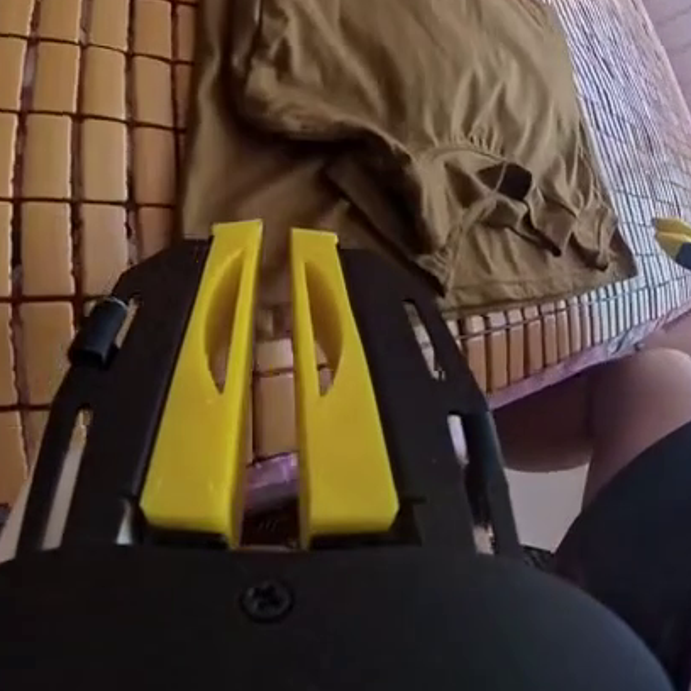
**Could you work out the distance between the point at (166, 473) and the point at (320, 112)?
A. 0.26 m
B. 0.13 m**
A. 0.26 m

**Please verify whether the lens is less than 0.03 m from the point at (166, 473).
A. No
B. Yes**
A. No

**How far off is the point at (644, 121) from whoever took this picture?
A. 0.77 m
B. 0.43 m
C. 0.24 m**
A. 0.77 m

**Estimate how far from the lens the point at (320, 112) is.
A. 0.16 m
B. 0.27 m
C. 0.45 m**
B. 0.27 m

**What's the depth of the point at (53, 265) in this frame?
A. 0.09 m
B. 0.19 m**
B. 0.19 m

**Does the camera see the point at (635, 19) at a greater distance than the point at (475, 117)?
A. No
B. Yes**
B. Yes

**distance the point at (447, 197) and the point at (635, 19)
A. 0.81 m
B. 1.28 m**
B. 1.28 m

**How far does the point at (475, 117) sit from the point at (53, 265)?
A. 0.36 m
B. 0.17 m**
A. 0.36 m

